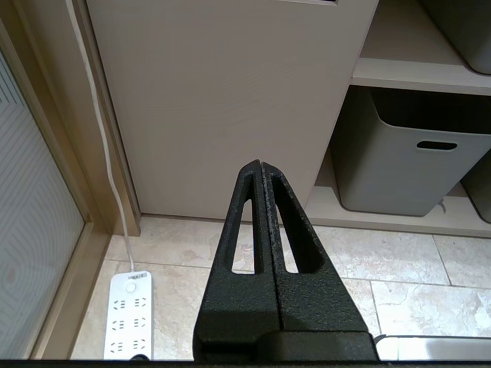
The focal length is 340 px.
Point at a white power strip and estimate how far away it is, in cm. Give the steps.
Position in the image: (129, 332)
Opposite edges: (107, 315), (152, 316)
Span in pixels = sqrt((152 - 107)^2 + (316 - 315)^2) = 45 px
Actual span ≈ 9.7 cm
Depth = focal length * actual span / span in pixels = 340 * 9.7 / 45 = 73.3 cm
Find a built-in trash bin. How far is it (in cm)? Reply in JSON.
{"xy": [413, 137], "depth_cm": 67.4}
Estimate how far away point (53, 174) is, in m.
0.60
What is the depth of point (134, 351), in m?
0.67
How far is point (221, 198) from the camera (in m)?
0.82
